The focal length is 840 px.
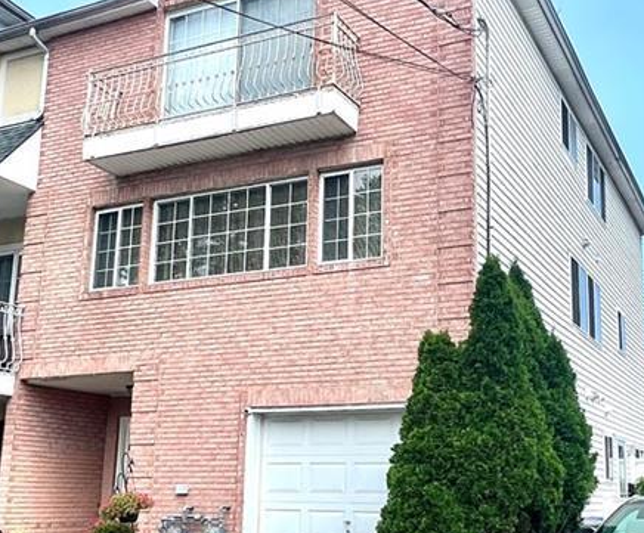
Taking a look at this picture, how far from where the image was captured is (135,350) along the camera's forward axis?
1213cm

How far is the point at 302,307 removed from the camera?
1088 cm

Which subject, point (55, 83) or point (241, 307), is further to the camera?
point (55, 83)

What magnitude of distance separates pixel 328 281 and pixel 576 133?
7697 millimetres

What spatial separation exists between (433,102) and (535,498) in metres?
5.46

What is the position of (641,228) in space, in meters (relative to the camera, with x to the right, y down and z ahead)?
(8.51, -1.02, 21.87)

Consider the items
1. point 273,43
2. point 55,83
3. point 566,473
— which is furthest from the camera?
point 55,83

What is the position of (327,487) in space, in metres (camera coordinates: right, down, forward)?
(0.07, 2.78, 10.42)

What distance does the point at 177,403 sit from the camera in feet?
37.8

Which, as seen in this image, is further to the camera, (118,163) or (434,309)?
(118,163)

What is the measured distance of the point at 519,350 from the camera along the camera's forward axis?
24.7 feet

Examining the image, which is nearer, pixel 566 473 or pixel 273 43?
pixel 566 473

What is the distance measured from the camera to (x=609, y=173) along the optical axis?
18550 mm

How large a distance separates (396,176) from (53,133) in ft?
20.4

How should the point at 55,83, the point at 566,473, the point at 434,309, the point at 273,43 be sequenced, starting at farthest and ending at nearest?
the point at 55,83, the point at 273,43, the point at 434,309, the point at 566,473

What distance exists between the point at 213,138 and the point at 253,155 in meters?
0.65

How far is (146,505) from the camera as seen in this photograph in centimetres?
1120

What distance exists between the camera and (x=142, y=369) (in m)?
11.9

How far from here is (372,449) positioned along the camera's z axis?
10.2 meters

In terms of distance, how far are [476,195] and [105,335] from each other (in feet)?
19.1

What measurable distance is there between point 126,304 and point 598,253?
30.6 ft

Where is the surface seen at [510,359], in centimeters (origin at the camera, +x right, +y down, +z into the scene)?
(170, 84, 744)

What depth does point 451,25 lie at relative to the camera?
35.2ft
